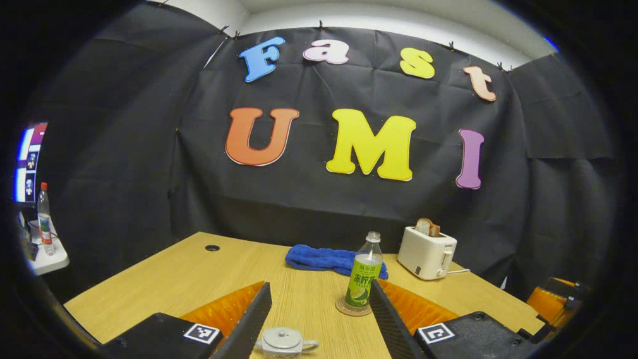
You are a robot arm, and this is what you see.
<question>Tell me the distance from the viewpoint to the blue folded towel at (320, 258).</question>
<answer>58.5 cm</answer>
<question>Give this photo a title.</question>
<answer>Tabletop Beneath Colourful Letters</answer>
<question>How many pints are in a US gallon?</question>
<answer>There are eight US pints in a US gallon.</answer>
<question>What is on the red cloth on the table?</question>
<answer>The cloth is blue, with nothing on it.</answer>
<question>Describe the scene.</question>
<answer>A light wooden table holds a drink bottle, a crumpled blue cloth, a white toaster with bread in it and a small white object near the gripper. Black curtains hang behind it, decorated with large colourful letters. Dark gripper fingers with orange parts reach in from the bottom.</answer>
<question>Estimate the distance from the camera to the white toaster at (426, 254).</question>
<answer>50.5 cm</answer>
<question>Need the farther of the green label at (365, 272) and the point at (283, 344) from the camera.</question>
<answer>the green label</answer>
